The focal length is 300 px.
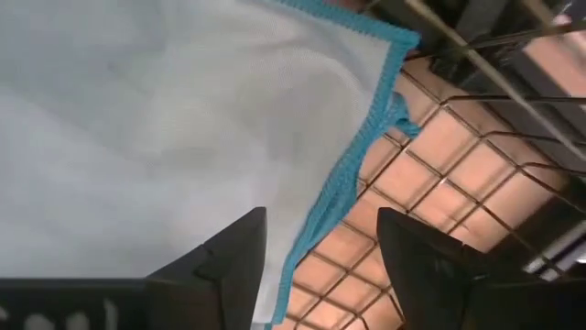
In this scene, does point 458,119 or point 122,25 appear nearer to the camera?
point 122,25

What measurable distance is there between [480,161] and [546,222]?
59 mm

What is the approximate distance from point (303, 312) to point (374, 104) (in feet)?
0.44

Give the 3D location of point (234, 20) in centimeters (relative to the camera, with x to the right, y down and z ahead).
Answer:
(-2.3, -5.7, 11.6)

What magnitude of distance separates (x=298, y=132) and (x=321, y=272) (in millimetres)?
87

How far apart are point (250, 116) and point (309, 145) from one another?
0.03 metres

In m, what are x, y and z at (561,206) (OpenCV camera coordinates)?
(0.145, 0.021, 0.159)

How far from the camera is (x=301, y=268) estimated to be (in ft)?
0.57

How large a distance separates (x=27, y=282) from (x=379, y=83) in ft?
0.41

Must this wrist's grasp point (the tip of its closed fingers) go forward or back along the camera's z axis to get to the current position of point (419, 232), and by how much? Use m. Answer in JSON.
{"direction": "back", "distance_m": 0.027}

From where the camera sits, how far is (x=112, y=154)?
0.14m

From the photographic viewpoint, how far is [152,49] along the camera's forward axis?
12.1cm

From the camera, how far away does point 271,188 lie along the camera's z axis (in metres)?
0.15

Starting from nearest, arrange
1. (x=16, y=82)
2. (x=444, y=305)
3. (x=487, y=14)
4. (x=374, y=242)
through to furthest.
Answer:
(x=444, y=305)
(x=487, y=14)
(x=16, y=82)
(x=374, y=242)

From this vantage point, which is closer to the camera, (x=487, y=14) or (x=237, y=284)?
(x=237, y=284)

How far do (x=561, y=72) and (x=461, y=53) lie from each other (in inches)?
1.89

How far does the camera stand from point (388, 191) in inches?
6.01

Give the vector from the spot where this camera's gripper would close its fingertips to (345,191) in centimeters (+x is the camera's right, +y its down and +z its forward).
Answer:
(1.5, -0.6, 4.0)

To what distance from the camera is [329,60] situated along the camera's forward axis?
0.12 m

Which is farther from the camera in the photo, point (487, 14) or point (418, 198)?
point (418, 198)

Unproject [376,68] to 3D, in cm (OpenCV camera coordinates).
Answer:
(3.5, -4.2, 12.5)

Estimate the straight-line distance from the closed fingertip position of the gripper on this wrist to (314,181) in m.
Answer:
0.04

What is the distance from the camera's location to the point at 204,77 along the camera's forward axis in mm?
126

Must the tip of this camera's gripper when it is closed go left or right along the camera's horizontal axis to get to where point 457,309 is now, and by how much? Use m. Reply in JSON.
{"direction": "right", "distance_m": 0.024}

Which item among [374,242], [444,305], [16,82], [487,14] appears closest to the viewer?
[444,305]

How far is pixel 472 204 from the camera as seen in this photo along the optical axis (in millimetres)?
158

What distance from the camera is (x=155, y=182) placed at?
0.15 metres
